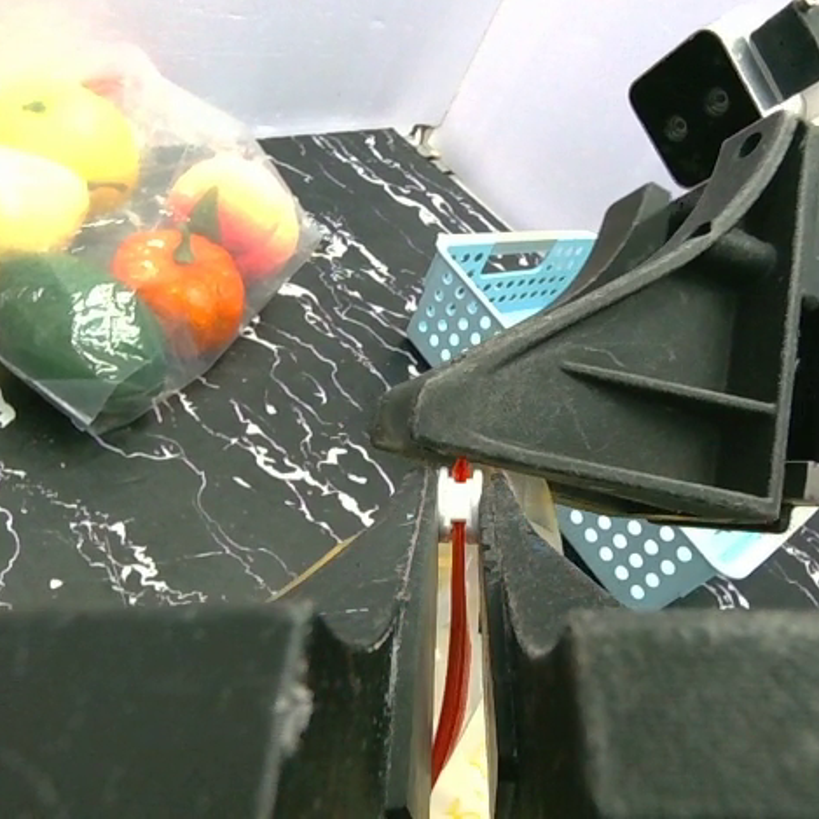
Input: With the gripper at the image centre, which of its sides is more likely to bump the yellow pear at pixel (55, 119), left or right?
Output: Left.
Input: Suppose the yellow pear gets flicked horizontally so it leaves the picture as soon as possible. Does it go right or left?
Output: Left.
